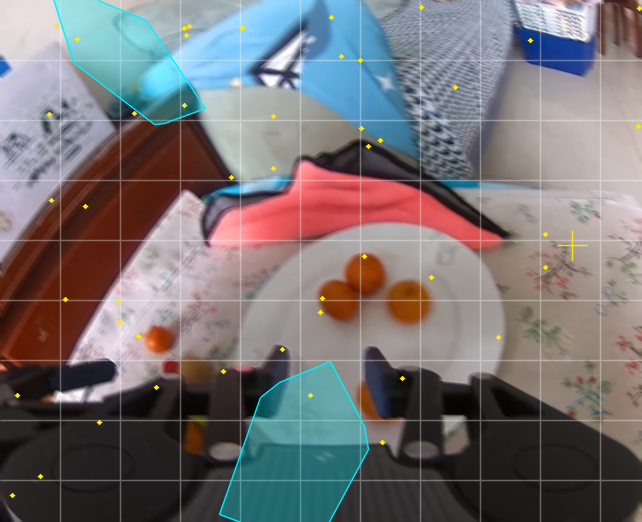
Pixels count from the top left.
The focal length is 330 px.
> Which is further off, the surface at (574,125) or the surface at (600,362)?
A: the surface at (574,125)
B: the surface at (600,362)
A
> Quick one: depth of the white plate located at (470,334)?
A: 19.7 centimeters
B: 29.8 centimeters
A
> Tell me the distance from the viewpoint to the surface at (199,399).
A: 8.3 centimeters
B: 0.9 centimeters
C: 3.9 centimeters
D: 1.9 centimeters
A
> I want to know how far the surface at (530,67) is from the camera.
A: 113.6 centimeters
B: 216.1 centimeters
A
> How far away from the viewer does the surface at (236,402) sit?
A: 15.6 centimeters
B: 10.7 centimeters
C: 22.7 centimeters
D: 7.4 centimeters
D
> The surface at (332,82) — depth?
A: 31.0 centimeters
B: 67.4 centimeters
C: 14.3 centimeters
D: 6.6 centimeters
A
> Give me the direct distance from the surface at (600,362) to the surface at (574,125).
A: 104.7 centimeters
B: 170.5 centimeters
A
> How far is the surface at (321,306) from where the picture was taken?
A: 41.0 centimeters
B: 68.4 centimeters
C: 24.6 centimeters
C
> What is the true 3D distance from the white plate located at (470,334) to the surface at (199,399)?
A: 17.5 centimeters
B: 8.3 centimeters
A
